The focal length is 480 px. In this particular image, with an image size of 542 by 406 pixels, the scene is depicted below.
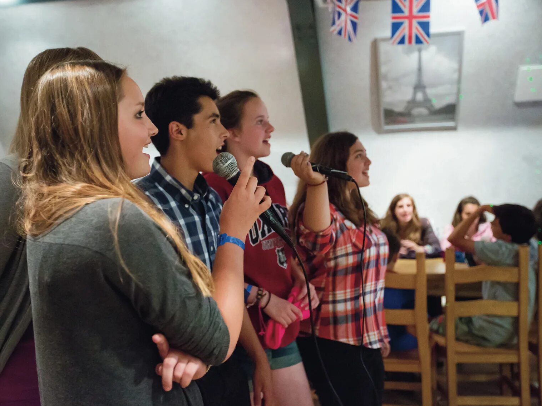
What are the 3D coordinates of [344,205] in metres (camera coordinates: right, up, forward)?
(0.29, -0.01, 1.87)

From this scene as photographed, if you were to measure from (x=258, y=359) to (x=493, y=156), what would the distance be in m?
3.11

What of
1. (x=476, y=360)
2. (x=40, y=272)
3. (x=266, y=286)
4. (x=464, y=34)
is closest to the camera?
(x=40, y=272)

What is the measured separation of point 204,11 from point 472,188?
249 cm

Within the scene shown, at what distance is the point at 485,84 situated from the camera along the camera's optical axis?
356 cm

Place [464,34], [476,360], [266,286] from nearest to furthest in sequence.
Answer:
[266,286]
[476,360]
[464,34]

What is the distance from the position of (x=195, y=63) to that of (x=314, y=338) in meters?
2.55

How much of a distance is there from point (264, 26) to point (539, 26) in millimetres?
1845

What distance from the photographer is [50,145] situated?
33.5 inches

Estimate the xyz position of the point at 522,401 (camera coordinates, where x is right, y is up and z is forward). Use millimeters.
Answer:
(1205, -954, 2304)

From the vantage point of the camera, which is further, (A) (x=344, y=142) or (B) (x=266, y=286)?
(A) (x=344, y=142)

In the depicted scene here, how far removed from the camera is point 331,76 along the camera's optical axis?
12.0 ft

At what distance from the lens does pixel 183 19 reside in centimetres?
318

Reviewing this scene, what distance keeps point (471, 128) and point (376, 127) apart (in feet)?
2.38

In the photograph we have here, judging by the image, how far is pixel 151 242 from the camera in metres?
0.76

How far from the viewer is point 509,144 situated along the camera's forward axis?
12.3 feet

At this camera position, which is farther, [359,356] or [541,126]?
[541,126]

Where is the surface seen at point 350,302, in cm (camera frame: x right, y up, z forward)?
(30, -38, 181)

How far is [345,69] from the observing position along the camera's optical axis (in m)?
3.64

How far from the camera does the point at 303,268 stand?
1340 mm

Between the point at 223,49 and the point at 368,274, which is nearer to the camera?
the point at 368,274

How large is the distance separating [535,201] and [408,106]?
1.26m

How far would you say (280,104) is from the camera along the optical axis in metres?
3.74
